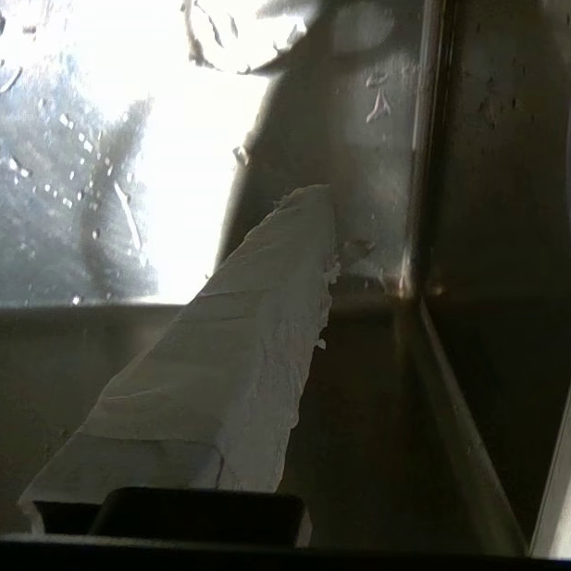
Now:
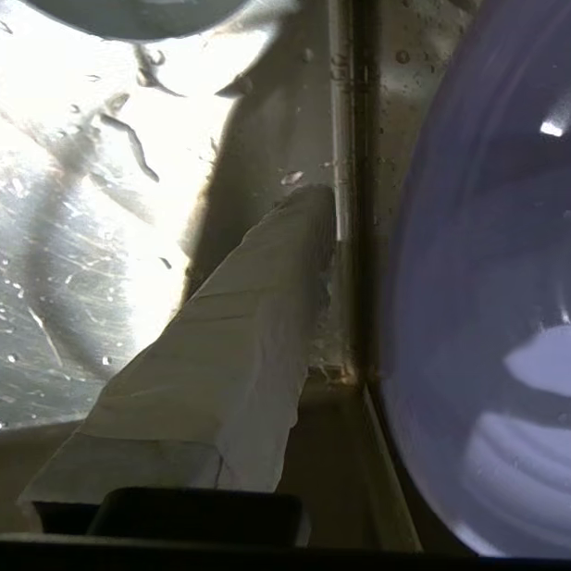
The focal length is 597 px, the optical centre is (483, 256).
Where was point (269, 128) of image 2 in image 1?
[361, 27]
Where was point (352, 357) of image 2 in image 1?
[410, 270]
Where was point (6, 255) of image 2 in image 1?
[100, 129]
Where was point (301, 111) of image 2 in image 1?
[393, 13]
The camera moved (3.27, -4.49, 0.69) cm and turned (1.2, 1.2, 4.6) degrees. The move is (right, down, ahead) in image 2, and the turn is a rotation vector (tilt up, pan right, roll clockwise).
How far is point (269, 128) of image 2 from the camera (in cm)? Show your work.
In image 1: (361, 27)
Lens distortion: small
Corrected for the turn = (361, 27) rotated by (-1.2, -1.2, -4.6) degrees = (331, 51)
Parallax in y = 51 - 128 = -77 px
Pixels from centre = 51 - 256 = -205 px
Depth = (focal length · move down - pixels from centre · move ahead) / parallax = (597 · (-4.49) - (-205) · 0.69) / (-77) = (-2680.53 - (-141.45)) / (-77) = -2539.08 / (-77) = 33.0 cm
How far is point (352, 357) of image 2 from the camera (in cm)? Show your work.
In image 1: (410, 270)
Lens distortion: small
Corrected for the turn = (410, 270) rotated by (-1.2, -1.2, -4.6) degrees = (399, 289)
Parallax in y = 289 - 357 = -68 px
Pixels from centre = 289 - 256 = 33 px
Depth = (focal length · move down - pixels from centre · move ahead) / parallax = (597 · (-4.49) - 33 · 0.69) / (-68) = (-2680.53 - 22.77) / (-68) = -2703.3 / (-68) = 39.8 cm
